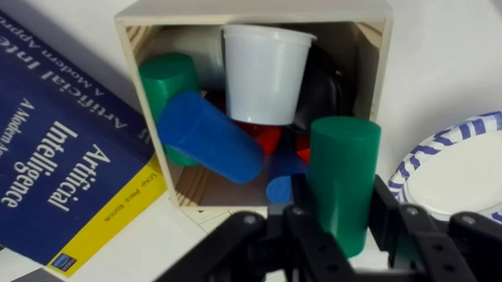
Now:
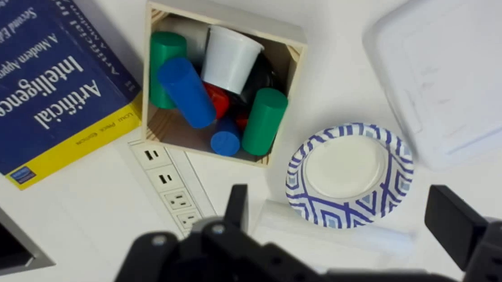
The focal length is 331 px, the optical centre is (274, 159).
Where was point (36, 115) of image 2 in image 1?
[50, 198]
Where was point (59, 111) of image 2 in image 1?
[71, 189]
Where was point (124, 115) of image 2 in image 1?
[147, 177]
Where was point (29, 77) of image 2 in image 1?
[22, 158]
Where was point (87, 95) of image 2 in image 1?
[94, 164]
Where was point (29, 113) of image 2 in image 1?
[40, 198]
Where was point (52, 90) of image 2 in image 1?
[54, 167]
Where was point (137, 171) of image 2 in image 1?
[188, 226]
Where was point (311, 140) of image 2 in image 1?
[415, 154]
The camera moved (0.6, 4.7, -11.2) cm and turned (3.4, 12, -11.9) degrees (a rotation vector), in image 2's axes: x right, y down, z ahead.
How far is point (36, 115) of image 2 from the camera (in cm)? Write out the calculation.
In image 1: (50, 198)
Lens distortion: small
With the camera's turn undone = (50, 198) rotated by (-3.4, -12, 11.9) degrees = (-78, 163)
Shift in x = -78 - 36 = -114 px
Pixels from centre = -78 - 274 = -352 px
Depth = (focal length · move right - pixels from centre · move ahead) / shift = (331 · 0.6 - (-352) · (-11.2)) / (-114) = (198.6 - 3942.4) / (-114) = -3743.8 / (-114) = 32.8 cm
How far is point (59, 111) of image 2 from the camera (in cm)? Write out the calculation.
In image 1: (71, 189)
Lens distortion: small
With the camera's turn undone = (71, 189) rotated by (-3.4, -12, 11.9) degrees = (-46, 157)
Shift in x = -46 - 59 = -105 px
Pixels from centre = -46 - 274 = -320 px
Depth = (focal length · move right - pixels from centre · move ahead) / shift = (331 · 0.6 - (-320) · (-11.2)) / (-105) = (198.6 - 3584) / (-105) = -3385.4 / (-105) = 32.2 cm
